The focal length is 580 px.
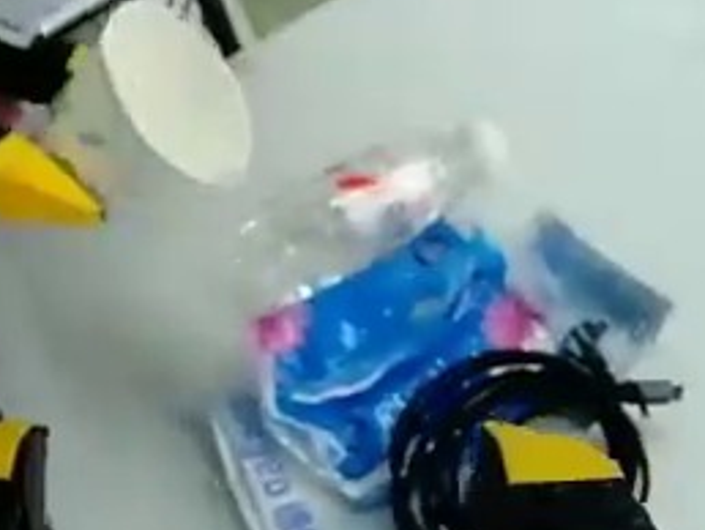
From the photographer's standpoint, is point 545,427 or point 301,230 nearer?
point 545,427

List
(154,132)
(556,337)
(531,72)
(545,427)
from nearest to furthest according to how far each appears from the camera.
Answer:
(154,132), (545,427), (556,337), (531,72)

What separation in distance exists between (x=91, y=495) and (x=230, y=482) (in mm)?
84

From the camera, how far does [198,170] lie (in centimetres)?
18.3

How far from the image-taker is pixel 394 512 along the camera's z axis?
0.717ft

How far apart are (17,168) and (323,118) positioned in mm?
319

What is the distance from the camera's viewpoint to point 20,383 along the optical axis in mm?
321

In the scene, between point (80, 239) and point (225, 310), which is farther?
point (80, 239)

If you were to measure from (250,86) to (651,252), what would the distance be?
0.40m

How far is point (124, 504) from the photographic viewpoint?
256mm

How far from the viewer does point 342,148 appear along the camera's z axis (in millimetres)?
434

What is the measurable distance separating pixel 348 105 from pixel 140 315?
0.25 metres

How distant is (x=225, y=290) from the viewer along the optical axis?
352 millimetres

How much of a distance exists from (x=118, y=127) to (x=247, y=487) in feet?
0.52

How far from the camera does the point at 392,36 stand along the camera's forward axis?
0.55 meters

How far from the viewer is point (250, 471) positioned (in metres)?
0.24

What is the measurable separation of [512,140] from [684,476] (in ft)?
0.86

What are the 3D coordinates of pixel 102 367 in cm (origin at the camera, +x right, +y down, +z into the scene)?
(-14.6, 6.6, 32.3)

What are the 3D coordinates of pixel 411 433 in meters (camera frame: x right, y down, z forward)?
(0.026, 0.070, 0.234)

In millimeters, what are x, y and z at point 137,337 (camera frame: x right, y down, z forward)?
(-129, 48, 336)

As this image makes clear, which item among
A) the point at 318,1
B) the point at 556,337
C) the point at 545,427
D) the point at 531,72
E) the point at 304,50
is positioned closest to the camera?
the point at 545,427

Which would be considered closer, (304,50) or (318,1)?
(304,50)

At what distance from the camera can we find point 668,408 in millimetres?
238
